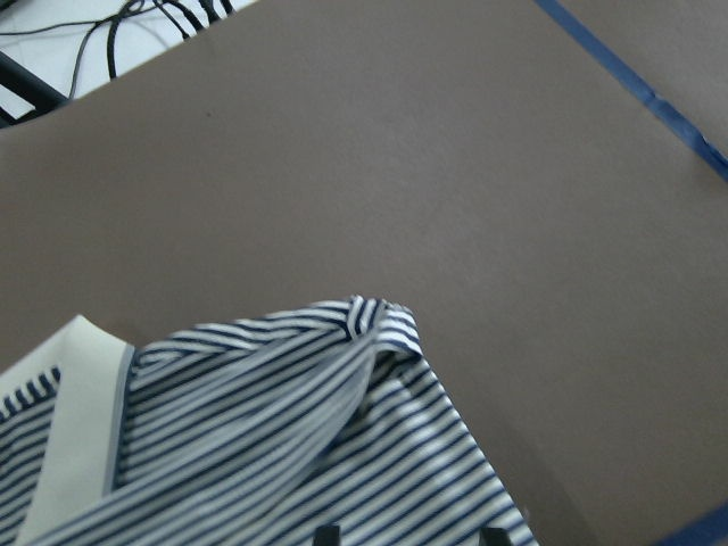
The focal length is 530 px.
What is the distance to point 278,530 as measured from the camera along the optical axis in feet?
0.709

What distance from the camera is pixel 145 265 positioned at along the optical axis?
30.1 centimetres

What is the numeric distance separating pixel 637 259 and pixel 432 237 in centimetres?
9.6

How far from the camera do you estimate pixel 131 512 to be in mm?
229

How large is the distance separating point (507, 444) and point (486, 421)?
0.041 feet

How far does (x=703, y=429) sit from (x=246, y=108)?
0.298 metres

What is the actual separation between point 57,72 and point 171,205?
369mm

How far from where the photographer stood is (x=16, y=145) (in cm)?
36.7

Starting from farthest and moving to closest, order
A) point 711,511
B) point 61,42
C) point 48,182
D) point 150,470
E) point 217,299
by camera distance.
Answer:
1. point 61,42
2. point 48,182
3. point 217,299
4. point 150,470
5. point 711,511

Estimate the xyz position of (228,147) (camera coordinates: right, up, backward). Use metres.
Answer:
(-0.085, 0.077, -0.326)

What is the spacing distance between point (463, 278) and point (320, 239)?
8.0 centimetres

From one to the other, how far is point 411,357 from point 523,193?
0.347 ft

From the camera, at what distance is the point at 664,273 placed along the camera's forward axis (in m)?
0.239

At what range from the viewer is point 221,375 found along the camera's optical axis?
254 mm

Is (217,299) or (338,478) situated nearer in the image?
(338,478)

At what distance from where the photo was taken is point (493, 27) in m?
0.321

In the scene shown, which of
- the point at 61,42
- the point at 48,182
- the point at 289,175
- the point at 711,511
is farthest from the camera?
the point at 61,42

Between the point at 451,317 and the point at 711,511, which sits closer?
the point at 711,511

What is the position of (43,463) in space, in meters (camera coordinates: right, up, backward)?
(-0.155, -0.093, -0.253)

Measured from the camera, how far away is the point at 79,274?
1.011 ft

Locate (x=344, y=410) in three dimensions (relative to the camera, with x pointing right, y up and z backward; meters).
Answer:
(-0.009, -0.060, -0.229)

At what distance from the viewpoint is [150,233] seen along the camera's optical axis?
310mm
